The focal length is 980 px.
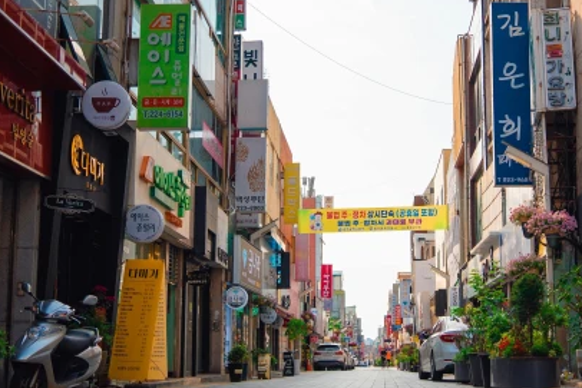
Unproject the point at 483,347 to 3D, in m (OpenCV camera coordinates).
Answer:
(3.82, 3.04, 19.14)

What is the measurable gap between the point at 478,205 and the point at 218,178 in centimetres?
1775

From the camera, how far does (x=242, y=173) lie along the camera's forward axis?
134 ft

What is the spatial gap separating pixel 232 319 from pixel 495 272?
22939 mm

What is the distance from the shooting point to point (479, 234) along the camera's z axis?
160ft

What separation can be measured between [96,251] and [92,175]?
8.03 ft

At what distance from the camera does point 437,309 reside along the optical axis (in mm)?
65965

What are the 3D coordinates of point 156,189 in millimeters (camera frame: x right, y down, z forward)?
(-3135, -100, 23253)

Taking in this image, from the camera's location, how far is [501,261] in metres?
38.0

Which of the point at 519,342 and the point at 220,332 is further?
the point at 220,332

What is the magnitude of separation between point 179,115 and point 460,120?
3633 cm

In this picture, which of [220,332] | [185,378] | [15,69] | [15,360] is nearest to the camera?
[15,360]

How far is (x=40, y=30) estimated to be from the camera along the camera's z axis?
47.6ft

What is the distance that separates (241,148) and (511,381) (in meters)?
26.2

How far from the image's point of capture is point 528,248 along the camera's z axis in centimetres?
3088

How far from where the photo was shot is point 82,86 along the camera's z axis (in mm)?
16892

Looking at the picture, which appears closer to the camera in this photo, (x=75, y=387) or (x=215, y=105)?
(x=75, y=387)

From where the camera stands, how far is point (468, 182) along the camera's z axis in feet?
174

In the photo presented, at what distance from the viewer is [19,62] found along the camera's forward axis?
49.5 feet

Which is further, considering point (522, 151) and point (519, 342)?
point (522, 151)

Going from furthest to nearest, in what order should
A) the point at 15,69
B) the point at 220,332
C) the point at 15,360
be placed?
the point at 220,332 > the point at 15,69 > the point at 15,360

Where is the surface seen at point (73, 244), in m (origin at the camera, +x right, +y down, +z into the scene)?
(-4.35, 1.01, 20.00)

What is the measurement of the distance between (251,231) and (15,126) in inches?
1204
